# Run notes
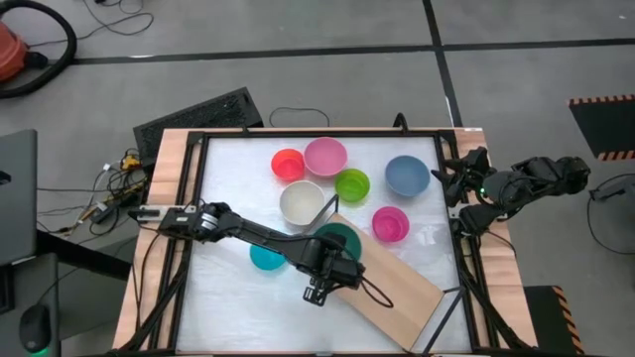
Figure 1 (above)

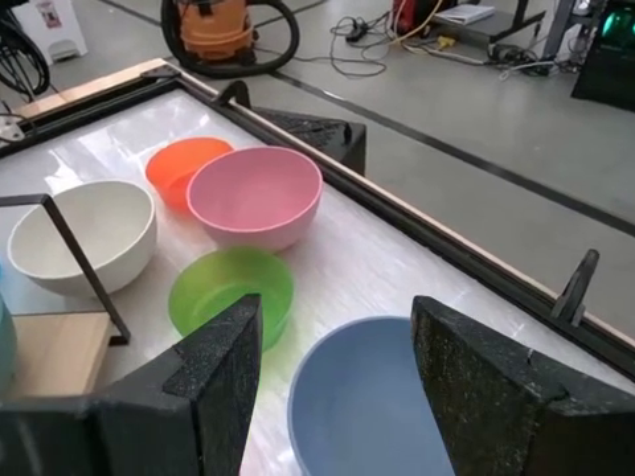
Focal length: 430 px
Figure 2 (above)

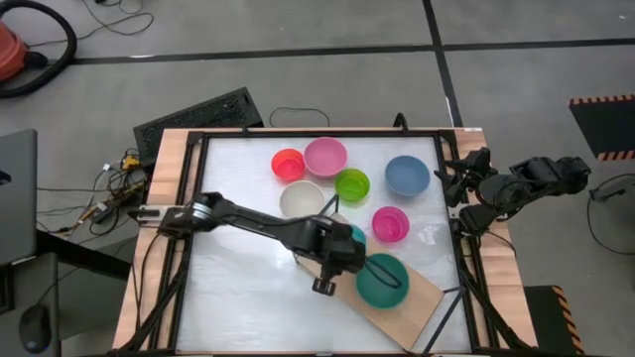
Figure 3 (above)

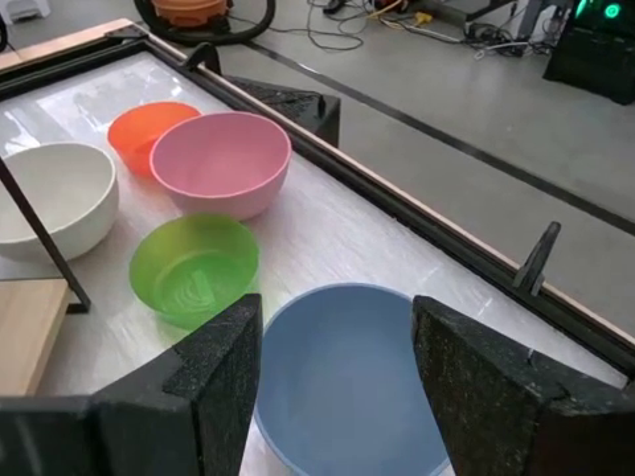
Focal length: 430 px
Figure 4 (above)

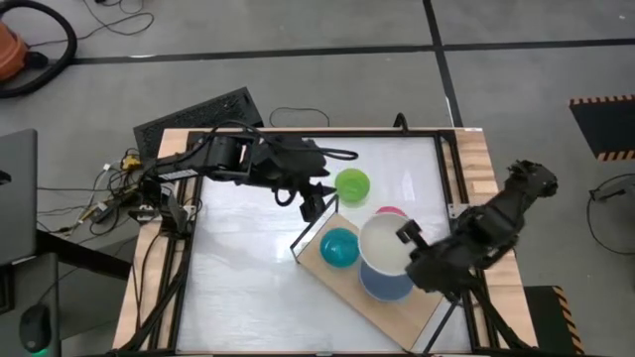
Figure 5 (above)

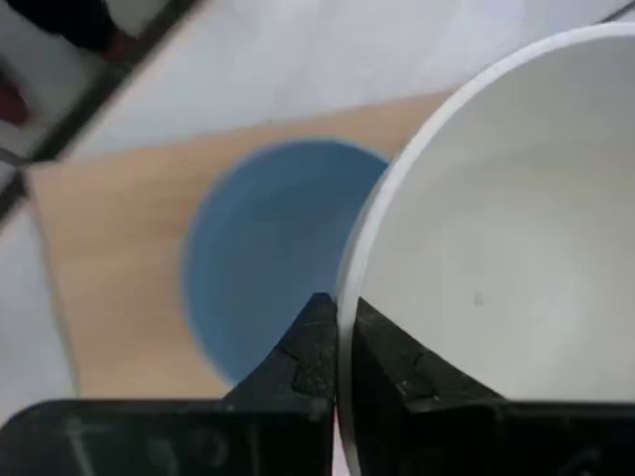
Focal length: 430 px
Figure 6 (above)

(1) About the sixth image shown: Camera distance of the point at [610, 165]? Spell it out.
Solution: fourteen centimetres
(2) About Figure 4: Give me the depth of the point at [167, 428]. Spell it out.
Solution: five centimetres
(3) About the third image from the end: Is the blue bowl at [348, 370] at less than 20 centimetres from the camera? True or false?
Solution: false
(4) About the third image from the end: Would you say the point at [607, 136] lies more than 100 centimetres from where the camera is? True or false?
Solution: true
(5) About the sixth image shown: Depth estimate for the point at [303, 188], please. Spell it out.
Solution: twenty-seven centimetres
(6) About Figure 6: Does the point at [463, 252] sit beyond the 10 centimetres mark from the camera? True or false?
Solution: true
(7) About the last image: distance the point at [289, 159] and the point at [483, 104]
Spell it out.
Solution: fifteen centimetres
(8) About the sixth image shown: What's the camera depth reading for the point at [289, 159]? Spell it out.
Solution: twenty-five centimetres
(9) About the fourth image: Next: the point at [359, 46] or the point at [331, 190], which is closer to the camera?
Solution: the point at [331, 190]
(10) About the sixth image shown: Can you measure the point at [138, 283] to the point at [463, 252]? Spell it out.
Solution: twenty-five centimetres
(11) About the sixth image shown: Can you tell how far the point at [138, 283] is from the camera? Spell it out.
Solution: thirty-one centimetres
